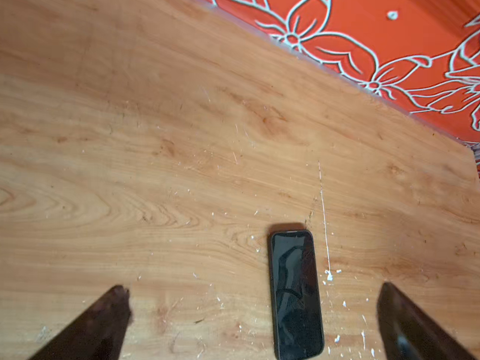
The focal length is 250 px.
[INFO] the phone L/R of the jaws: right
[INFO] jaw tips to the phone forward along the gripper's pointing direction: 6.8 inches
